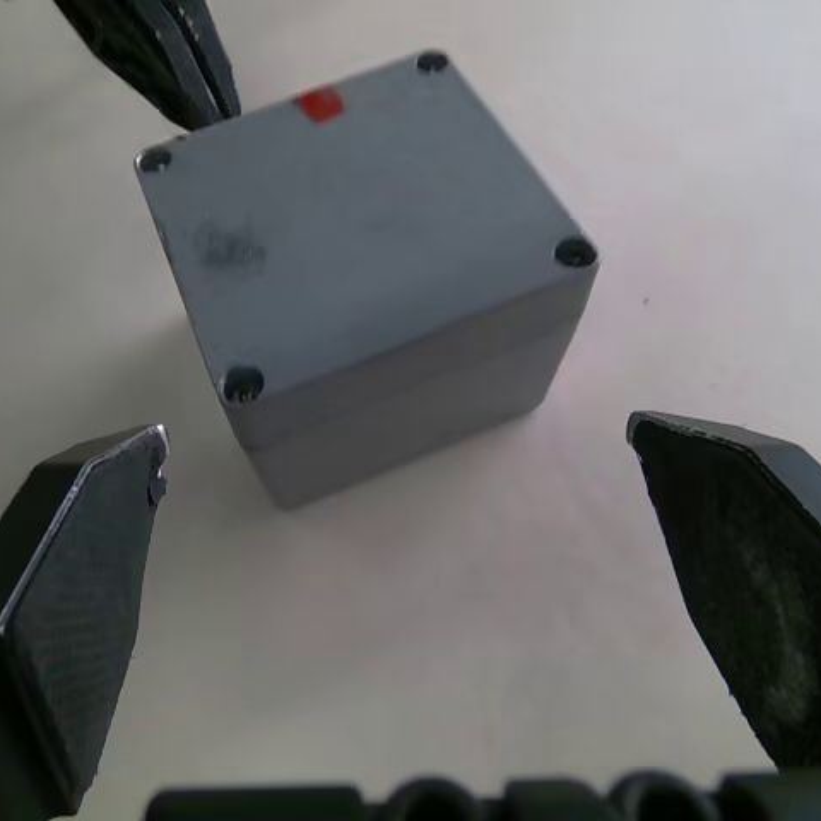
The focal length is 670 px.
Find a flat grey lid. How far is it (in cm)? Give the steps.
Location: (351, 230)
Edge pixels: (178, 285), (522, 156)
Apparent size = sqrt((522 - 178)^2 + (285 - 156)^2) = 367 px
Actual size: about 7.2 cm
Depth = focal length * actual size / apparent size = 670 * 7.2 / 367 = 13.1 cm
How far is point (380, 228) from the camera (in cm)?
12.7
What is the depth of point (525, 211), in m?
0.125
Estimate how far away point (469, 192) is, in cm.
12.9
